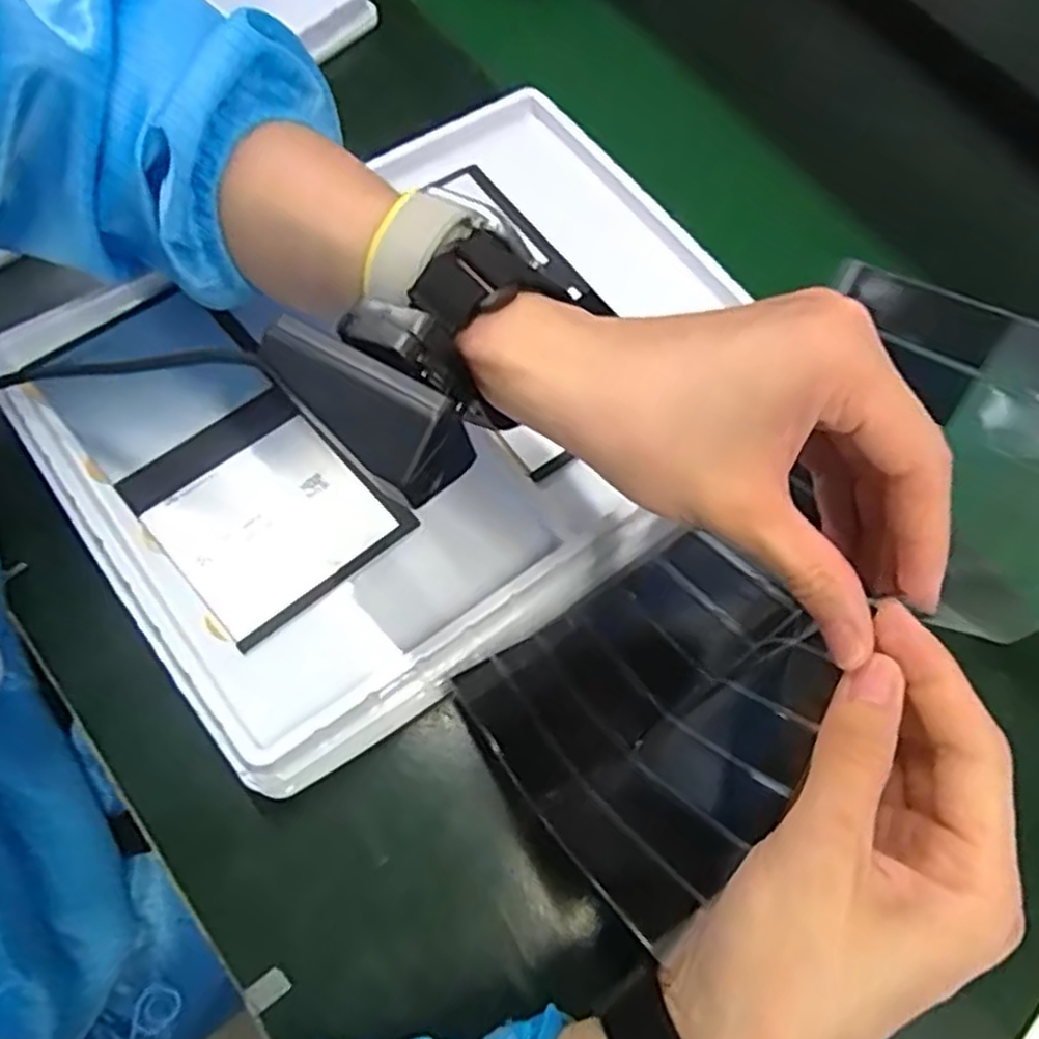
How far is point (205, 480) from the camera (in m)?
0.336
